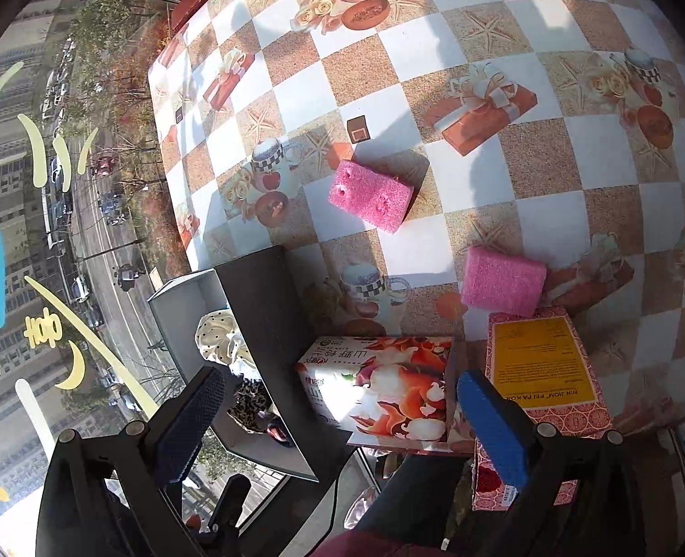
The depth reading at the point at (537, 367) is 14.4 cm.
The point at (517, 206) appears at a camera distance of 19.7 cm.
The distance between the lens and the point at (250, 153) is 30.2 cm.
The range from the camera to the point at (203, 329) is 28.2 cm.
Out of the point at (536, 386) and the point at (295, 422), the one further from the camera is the point at (295, 422).
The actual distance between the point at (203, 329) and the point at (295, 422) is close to 14.5 cm.
